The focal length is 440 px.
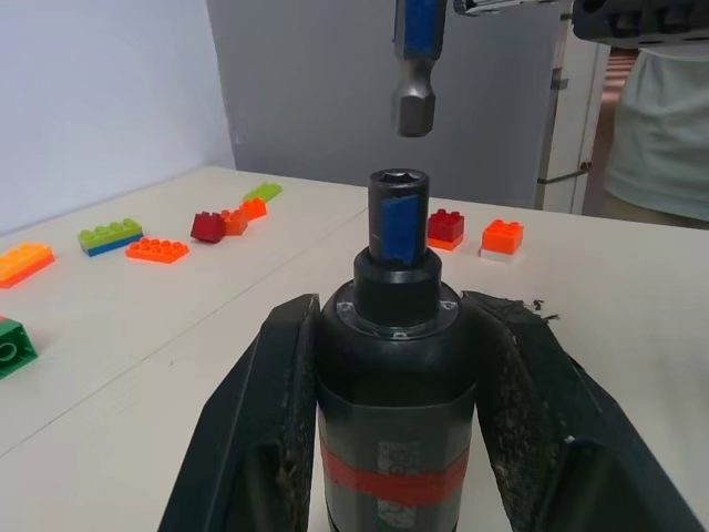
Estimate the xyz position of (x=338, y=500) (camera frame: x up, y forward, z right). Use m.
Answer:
(-0.051, 0.095, -0.004)

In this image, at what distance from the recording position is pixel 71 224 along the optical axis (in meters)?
0.56

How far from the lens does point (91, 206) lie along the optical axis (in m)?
0.63

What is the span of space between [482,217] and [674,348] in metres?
0.26

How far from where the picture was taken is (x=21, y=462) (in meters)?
0.24

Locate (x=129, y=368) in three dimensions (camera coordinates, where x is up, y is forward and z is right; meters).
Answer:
(-0.070, 0.303, -0.157)

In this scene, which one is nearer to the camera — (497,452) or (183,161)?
(497,452)

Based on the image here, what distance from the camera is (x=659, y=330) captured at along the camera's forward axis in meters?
0.31

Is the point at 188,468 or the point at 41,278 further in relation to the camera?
the point at 41,278

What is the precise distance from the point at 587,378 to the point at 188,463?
0.192ft

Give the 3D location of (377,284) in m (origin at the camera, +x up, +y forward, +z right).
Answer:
(-0.003, 0.077, 0.004)

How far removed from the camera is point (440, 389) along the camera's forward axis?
0.252ft

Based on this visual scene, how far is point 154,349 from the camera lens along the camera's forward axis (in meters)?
0.32

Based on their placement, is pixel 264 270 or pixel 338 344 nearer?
pixel 338 344

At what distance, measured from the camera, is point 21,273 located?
426 millimetres

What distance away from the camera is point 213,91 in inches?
30.73

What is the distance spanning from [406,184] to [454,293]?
0.089 ft

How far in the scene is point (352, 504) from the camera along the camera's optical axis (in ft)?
0.30

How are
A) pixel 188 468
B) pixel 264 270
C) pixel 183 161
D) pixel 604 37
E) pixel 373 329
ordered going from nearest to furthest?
pixel 188 468 < pixel 373 329 < pixel 604 37 < pixel 264 270 < pixel 183 161

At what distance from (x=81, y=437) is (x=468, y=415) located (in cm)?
25.6

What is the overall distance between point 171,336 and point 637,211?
37.40 inches

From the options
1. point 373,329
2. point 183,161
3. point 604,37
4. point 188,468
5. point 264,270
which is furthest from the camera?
point 183,161

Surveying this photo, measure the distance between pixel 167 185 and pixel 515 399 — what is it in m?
0.73
